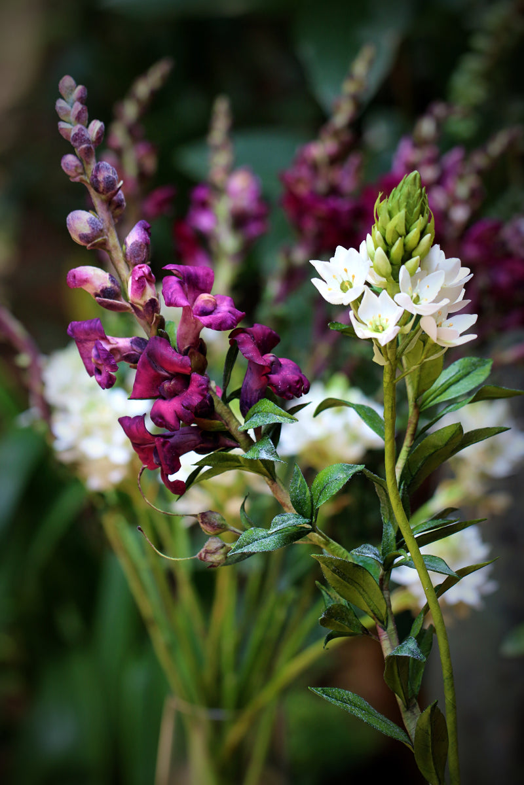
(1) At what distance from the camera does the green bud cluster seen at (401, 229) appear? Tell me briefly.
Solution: Estimated at 41.8 cm.
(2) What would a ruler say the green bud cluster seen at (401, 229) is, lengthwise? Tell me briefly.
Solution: Around 4.4 cm, longest side.
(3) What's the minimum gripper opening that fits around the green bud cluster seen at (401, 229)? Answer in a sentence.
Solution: My estimate is 2.4 cm.
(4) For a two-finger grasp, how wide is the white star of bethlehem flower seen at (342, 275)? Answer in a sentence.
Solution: My estimate is 2.4 cm.
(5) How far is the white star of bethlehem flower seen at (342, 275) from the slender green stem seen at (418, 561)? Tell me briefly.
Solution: Approximately 12.1 cm.
